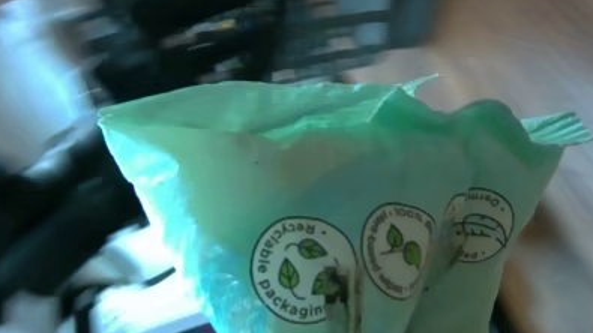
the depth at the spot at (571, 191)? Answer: About 10.1 inches
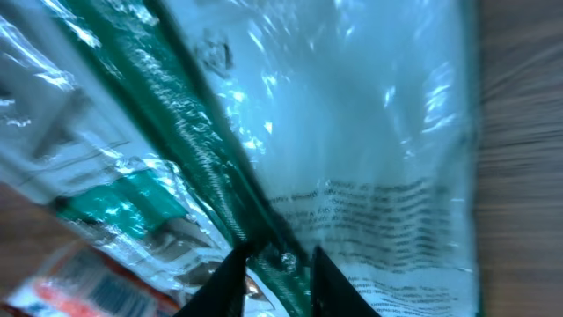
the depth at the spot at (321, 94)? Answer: About 2.6 inches
